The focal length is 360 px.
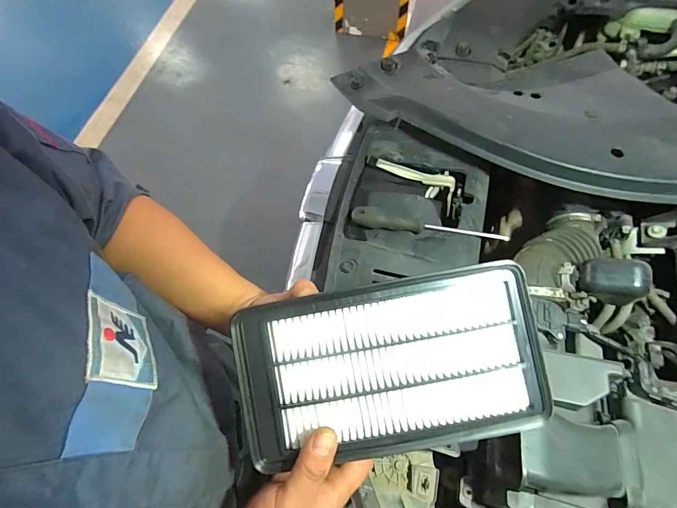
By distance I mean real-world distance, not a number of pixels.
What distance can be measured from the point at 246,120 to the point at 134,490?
1903 millimetres

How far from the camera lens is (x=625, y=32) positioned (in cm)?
74.9

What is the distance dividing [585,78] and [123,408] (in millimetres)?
765

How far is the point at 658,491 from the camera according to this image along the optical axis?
343 millimetres

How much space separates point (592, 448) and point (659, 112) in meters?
0.493

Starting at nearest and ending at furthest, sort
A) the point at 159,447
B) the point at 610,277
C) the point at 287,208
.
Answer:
the point at 159,447
the point at 610,277
the point at 287,208

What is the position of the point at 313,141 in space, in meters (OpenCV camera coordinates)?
(-0.130, -0.586, 1.848)

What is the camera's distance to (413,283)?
29.3 cm

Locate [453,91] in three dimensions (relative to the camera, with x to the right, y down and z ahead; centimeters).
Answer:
(19.1, -27.2, 59.5)

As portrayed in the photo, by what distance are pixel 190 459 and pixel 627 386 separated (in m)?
0.461

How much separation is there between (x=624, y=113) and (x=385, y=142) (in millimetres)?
360

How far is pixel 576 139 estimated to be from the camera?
525mm

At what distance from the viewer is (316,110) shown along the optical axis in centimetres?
189.2

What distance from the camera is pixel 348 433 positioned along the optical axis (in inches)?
11.58

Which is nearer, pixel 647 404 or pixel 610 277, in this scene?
pixel 647 404

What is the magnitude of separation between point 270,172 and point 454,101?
1.259m

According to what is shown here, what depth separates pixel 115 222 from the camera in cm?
35.1

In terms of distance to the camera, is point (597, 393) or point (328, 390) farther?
point (597, 393)

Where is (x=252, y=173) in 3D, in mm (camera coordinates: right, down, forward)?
(-418, -390, 1721)

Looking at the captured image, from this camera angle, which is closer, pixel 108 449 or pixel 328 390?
pixel 108 449

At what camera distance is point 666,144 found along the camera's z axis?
497 millimetres

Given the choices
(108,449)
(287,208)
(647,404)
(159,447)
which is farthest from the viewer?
(287,208)

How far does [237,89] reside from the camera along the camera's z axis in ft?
6.394
